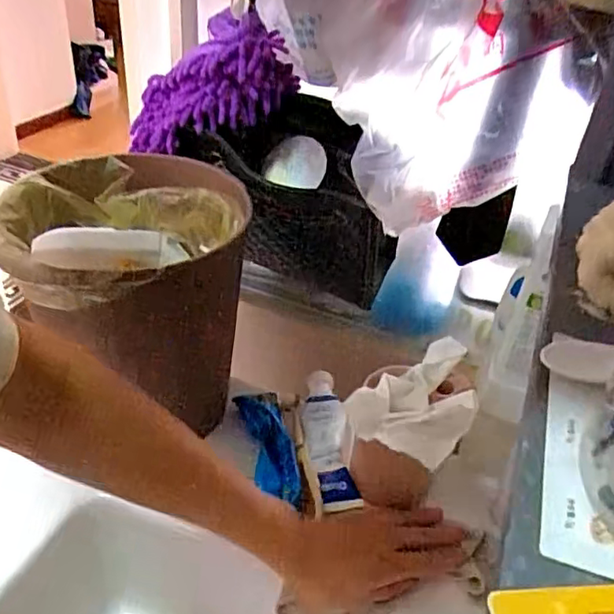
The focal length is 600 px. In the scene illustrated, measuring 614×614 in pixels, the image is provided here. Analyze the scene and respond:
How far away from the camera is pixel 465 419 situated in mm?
486

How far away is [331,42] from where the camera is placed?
525 mm

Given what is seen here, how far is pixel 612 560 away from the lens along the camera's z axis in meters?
0.165

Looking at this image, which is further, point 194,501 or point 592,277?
point 194,501

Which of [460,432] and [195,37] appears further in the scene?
[195,37]

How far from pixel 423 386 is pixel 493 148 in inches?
8.20

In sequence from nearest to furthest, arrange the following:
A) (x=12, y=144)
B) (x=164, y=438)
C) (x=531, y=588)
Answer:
(x=531, y=588)
(x=164, y=438)
(x=12, y=144)

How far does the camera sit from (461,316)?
72.3 centimetres

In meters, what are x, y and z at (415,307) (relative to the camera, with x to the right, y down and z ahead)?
(0.139, 0.001, 0.769)

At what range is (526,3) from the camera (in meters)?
0.402

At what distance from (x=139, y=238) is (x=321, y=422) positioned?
0.981 ft

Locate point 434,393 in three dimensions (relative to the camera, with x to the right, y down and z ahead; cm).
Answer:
(11.5, 7.8, 54.0)

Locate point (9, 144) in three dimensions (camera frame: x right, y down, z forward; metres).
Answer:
(-1.197, -0.653, 2.399)

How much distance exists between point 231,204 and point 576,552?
407 millimetres

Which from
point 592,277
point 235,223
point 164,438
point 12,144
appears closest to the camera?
point 592,277

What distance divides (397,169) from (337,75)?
178 millimetres

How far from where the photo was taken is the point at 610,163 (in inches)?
15.92

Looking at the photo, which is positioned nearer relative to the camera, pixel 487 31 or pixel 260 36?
pixel 487 31

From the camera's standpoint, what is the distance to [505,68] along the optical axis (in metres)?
0.435

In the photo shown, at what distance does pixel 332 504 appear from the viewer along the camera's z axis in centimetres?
55.2

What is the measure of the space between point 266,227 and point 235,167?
0.244 feet

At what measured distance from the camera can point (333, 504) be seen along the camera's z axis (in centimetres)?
55.2

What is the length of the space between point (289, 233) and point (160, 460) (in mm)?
302
